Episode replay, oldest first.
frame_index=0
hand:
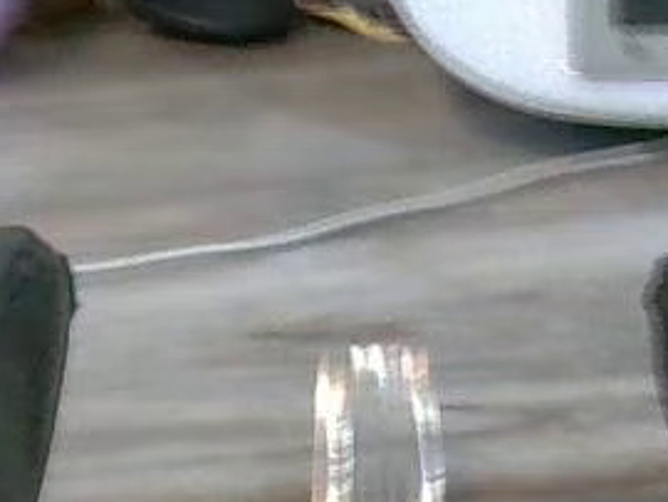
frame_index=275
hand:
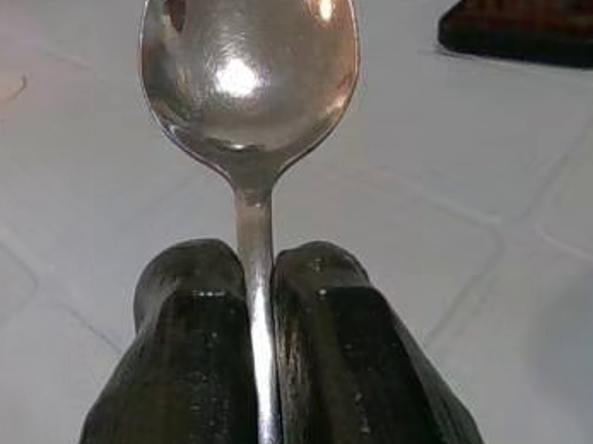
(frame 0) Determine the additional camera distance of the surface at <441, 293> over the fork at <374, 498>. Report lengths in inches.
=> The surface at <441, 293> is 3.4 inches farther back.
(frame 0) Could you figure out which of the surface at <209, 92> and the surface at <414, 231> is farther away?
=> The surface at <209, 92> is farther.
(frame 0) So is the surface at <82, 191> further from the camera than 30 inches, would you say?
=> no
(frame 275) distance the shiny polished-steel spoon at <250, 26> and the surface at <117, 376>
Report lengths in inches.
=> It comes to 2.8 inches.
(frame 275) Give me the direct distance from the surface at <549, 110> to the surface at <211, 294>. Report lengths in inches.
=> That's roughly 9.0 inches.
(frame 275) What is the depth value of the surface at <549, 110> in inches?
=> The depth is 11.0 inches.
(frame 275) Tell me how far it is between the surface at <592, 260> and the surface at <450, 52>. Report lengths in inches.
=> Estimated: 6.1 inches.
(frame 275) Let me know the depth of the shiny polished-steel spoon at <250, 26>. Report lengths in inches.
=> 4.7 inches or so.
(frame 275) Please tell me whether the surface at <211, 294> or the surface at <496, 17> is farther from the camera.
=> The surface at <496, 17>, by depth.
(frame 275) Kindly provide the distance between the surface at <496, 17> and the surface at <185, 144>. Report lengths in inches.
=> Straight line: 9.8 inches.
